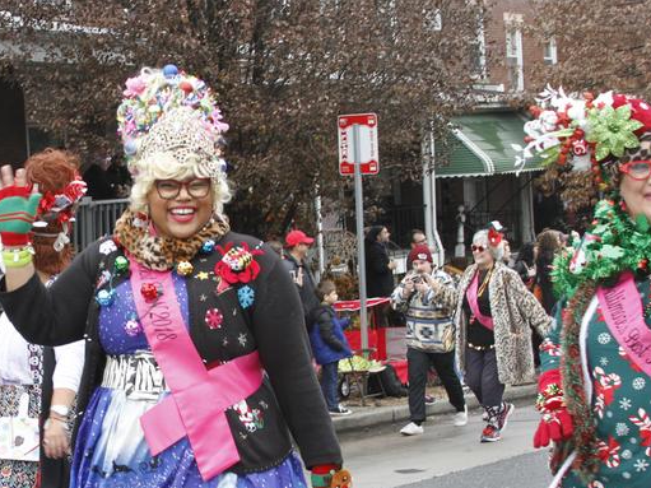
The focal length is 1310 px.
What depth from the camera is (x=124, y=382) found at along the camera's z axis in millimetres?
3780

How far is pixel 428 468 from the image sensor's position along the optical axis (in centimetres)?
1027

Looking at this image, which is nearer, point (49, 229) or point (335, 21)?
point (49, 229)

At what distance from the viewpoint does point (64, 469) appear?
4861mm

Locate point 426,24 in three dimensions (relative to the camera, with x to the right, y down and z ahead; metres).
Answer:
(1.13, -2.48, 15.04)

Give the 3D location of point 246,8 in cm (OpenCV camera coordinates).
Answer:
(-78, -233, 1297)

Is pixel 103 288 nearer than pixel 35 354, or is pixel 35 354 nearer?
pixel 103 288

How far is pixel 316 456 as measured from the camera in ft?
12.4

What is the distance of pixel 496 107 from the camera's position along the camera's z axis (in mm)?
26851

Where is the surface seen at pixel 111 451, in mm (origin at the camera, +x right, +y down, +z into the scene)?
(-618, 602, 3738)

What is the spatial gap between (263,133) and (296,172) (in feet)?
3.47

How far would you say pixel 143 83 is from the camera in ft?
13.3

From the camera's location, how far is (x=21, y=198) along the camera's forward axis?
12.0 ft

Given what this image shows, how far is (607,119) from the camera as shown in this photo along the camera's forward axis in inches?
155

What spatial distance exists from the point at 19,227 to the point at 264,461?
0.97 m

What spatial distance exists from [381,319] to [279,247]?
7.71 feet

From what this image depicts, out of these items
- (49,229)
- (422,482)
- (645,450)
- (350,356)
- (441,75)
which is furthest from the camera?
(441,75)

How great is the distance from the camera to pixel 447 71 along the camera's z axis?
50.5ft

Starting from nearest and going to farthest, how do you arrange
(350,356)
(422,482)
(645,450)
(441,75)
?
(645,450) → (422,482) → (350,356) → (441,75)

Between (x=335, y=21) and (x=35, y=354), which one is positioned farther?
(x=335, y=21)

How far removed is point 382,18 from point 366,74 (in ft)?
2.16

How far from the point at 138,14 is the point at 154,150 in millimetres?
9995

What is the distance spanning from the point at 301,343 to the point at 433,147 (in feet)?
49.8
